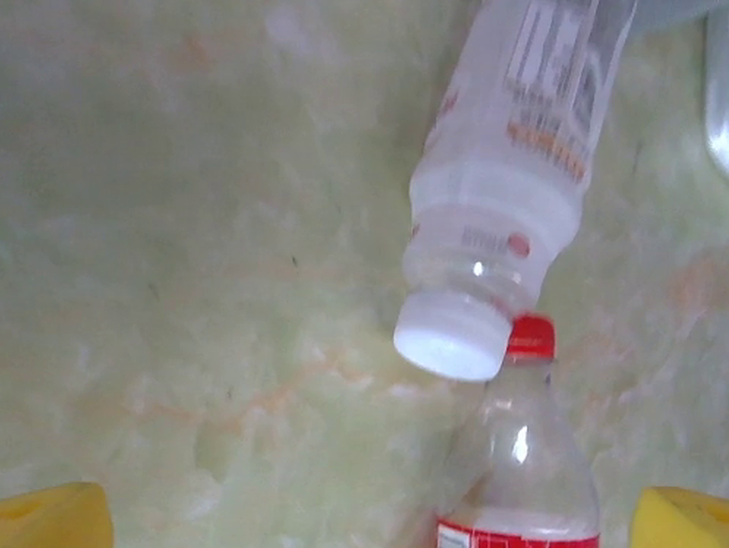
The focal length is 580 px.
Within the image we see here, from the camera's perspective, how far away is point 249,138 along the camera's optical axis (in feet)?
0.681

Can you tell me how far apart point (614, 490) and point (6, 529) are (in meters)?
0.327

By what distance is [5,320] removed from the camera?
0.508 ft

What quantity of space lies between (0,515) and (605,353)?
12.55 inches

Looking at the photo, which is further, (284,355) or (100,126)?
(284,355)

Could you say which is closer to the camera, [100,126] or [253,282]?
[100,126]

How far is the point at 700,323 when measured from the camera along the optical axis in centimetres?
41.4

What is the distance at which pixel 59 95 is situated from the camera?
0.559 feet

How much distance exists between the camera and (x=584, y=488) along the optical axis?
217 millimetres

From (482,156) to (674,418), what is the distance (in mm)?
273

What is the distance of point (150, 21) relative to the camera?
0.624 feet

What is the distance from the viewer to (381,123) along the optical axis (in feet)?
0.810

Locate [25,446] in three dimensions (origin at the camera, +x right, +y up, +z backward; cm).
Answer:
(-9.3, -4.7, -15.4)

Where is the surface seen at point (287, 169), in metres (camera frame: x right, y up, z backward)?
(-0.029, 0.039, -0.216)

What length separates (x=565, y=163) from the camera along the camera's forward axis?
20.9 cm

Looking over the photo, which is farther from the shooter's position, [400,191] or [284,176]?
[400,191]

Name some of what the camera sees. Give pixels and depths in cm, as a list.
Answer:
- white-capped bottle [524,167]: 20.2 cm
- red-capped bottle [517,534]: 19.7 cm

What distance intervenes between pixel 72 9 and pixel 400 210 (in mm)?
137
